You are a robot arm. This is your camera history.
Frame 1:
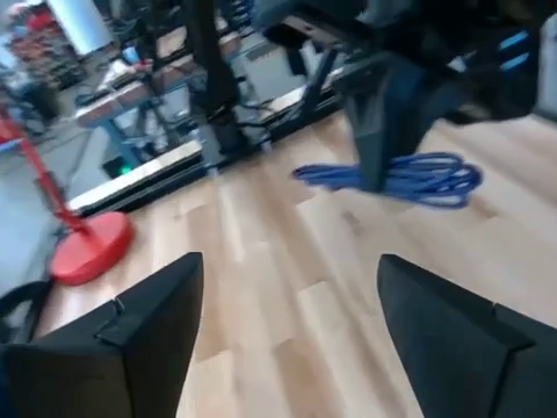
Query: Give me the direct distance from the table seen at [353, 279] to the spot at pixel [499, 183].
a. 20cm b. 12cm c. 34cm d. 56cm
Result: a
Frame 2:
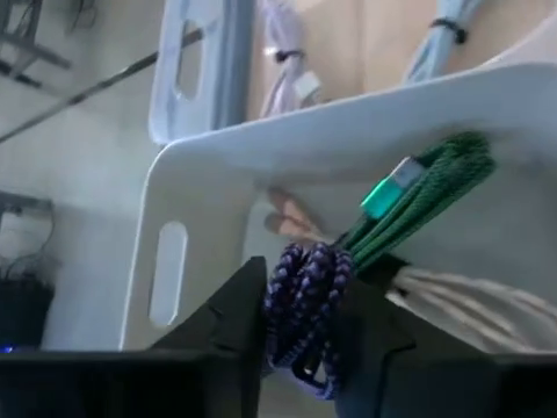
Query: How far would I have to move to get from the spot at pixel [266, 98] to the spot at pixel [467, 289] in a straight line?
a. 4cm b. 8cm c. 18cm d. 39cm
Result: c
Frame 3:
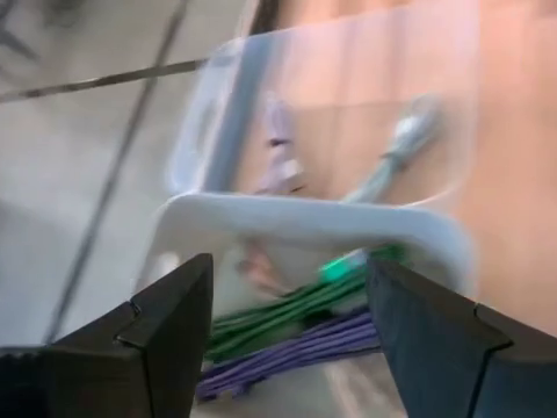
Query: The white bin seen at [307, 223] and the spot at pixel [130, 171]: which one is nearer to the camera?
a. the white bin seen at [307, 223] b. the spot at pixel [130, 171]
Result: a
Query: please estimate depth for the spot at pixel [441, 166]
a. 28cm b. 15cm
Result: a
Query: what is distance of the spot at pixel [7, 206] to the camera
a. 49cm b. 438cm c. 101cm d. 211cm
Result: d
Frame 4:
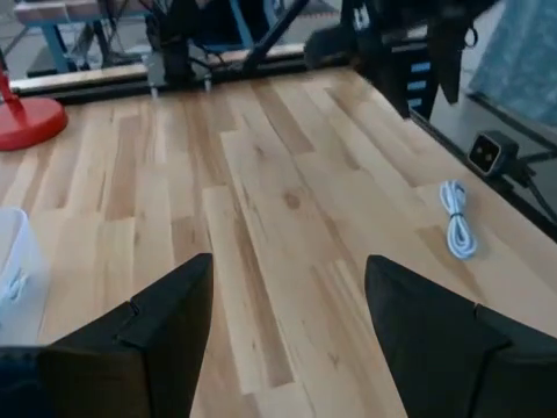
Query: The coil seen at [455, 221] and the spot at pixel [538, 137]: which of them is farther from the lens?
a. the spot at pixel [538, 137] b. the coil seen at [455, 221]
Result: a
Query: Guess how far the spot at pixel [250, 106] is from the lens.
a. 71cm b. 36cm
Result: a
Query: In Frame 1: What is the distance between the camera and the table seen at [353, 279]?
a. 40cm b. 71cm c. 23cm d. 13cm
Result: a
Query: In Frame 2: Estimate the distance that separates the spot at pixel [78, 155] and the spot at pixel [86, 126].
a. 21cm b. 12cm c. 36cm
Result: a
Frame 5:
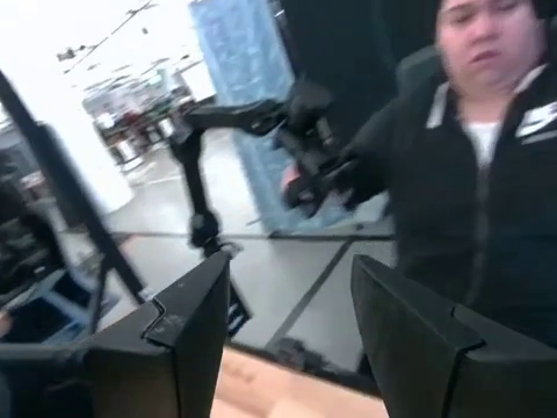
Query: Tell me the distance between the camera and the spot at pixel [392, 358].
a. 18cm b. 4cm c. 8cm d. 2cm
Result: c
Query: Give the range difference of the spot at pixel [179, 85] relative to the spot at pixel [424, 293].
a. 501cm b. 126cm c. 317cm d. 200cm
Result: a
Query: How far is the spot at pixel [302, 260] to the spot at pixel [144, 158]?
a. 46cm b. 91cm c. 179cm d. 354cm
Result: d
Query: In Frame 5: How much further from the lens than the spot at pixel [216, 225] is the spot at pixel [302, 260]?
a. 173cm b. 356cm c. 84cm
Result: a
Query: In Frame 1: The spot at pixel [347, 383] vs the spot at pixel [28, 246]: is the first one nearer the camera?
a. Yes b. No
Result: a
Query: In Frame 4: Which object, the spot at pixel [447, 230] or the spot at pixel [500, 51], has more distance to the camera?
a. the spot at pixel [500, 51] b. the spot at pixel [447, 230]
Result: a
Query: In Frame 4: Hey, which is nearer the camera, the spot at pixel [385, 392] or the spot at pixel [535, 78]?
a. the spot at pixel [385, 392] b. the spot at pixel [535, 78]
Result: a
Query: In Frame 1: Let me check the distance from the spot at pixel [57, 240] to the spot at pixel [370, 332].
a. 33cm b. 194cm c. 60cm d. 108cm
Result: c
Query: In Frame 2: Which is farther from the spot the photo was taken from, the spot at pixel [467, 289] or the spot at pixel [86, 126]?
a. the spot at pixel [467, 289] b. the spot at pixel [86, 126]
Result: b
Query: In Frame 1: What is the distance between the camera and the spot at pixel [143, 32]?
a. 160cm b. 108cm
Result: a
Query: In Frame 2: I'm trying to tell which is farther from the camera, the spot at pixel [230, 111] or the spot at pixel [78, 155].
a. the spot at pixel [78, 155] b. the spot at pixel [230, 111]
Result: a
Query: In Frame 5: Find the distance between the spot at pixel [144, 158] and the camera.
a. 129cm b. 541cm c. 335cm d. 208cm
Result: b
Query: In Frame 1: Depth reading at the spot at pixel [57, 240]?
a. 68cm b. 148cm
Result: a
